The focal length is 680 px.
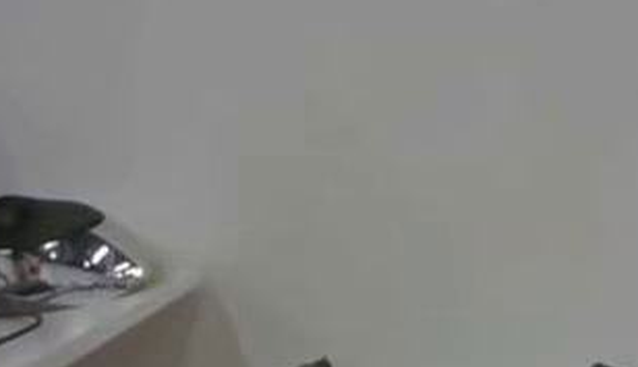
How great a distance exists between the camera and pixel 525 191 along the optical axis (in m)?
0.670

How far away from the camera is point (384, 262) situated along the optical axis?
2.350 feet

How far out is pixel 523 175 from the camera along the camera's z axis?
669 mm

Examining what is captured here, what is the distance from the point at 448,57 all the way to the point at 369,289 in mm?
255

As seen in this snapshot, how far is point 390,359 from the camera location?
0.723 metres

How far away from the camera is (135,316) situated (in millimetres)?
635

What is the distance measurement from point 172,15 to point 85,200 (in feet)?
0.735

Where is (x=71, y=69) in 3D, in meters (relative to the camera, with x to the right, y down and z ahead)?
(-0.259, -0.121, 0.792)

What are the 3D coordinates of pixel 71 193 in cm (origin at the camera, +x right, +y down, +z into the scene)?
(-26.6, 1.2, 80.7)

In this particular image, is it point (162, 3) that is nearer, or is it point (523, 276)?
point (523, 276)

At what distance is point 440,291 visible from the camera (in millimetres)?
703

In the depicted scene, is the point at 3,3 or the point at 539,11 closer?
the point at 539,11

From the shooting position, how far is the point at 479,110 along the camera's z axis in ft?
2.217

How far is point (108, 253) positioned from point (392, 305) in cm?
29.1

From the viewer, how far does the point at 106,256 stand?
727mm

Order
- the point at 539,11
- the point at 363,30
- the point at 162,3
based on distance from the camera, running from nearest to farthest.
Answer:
the point at 539,11 < the point at 363,30 < the point at 162,3

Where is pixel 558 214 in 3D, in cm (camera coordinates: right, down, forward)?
(24.3, 3.1, 66.2)

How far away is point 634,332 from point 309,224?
1.172ft

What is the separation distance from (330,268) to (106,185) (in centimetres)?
26.3

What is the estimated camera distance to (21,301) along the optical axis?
724 mm

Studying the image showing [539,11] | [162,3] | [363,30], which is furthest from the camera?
[162,3]

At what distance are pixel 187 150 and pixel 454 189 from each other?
0.948 feet

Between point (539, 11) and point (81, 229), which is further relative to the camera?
point (81, 229)
